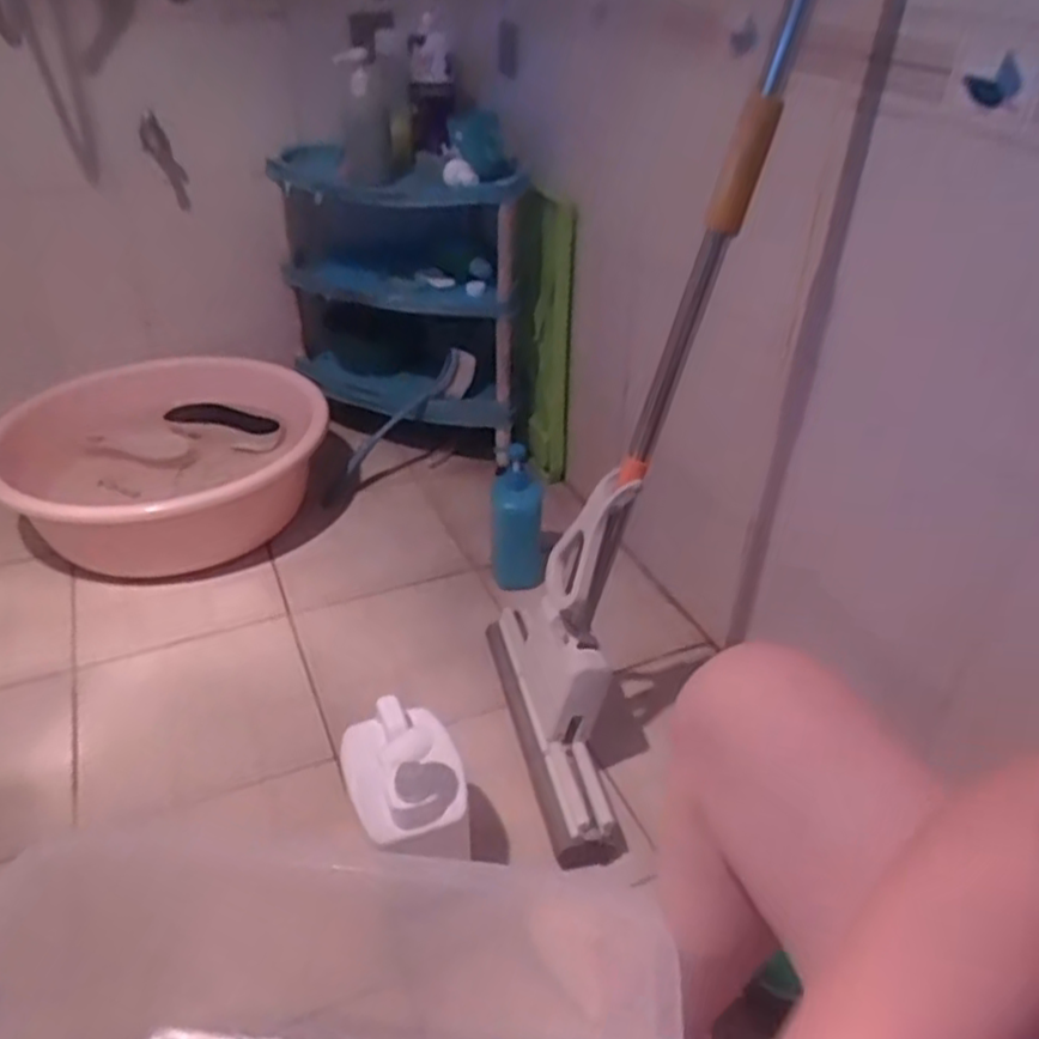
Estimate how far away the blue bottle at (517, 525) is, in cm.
136.1
